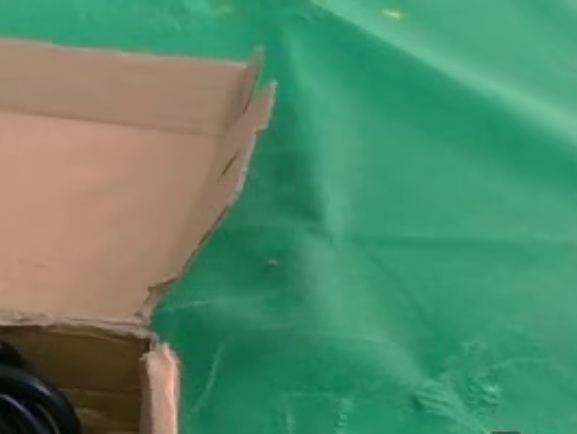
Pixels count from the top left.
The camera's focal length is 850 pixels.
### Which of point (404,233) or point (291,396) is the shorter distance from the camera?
point (291,396)

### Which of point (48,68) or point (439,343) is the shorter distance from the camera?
point (439,343)

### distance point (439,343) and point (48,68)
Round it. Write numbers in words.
twenty-four centimetres

